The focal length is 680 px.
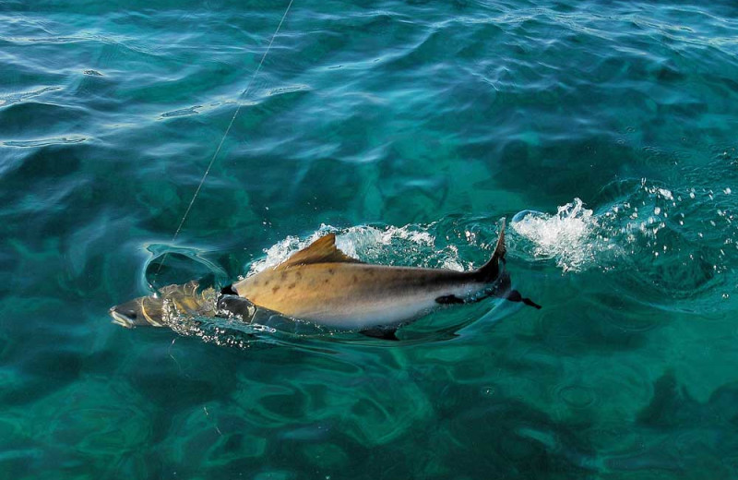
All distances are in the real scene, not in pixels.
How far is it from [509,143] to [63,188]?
5.30 m

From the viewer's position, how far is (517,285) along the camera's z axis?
6.09 metres

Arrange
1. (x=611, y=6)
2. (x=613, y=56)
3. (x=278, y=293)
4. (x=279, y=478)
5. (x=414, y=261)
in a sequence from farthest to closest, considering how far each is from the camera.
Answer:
(x=611, y=6), (x=613, y=56), (x=414, y=261), (x=278, y=293), (x=279, y=478)

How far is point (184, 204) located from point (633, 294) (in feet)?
15.0

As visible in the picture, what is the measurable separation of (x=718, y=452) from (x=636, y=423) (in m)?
0.55

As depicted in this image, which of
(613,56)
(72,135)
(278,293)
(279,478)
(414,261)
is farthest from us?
(613,56)

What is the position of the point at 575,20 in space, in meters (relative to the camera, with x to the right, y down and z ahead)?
(3.91, -4.15, 12.83)

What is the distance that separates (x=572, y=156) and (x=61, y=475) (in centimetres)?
653

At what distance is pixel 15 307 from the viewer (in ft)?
18.6

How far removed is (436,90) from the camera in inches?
394

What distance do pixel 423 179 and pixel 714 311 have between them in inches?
133

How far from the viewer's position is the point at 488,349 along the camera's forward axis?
549 cm

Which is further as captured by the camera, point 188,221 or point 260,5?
point 260,5

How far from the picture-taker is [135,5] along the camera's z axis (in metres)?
12.5

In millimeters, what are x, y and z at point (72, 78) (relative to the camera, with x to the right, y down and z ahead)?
(-4302, -2349, 9820)

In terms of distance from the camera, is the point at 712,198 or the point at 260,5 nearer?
the point at 712,198

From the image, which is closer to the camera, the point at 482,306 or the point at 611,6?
the point at 482,306

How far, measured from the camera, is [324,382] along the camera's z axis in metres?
5.12

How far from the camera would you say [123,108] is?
30.1 ft

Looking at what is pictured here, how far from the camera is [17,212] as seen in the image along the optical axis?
684 centimetres

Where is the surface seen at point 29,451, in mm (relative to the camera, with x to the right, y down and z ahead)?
(-2258, 1410, 4508)

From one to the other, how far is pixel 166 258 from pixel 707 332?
4.83m

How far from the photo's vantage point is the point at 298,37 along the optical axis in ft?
37.8
